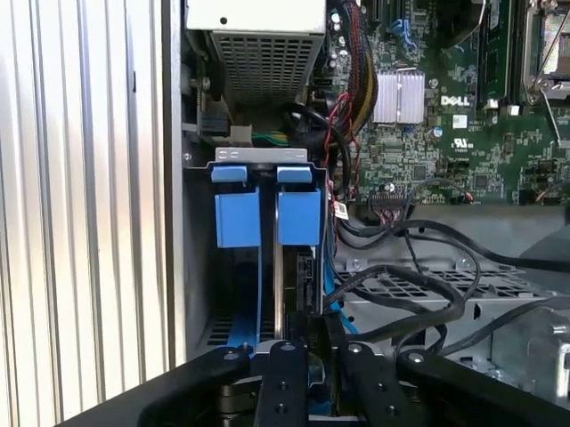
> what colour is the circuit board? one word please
green
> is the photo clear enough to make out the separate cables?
yes, mostly clear
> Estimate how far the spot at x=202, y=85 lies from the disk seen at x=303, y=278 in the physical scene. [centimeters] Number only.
11.3
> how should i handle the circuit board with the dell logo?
gently, avoiding static
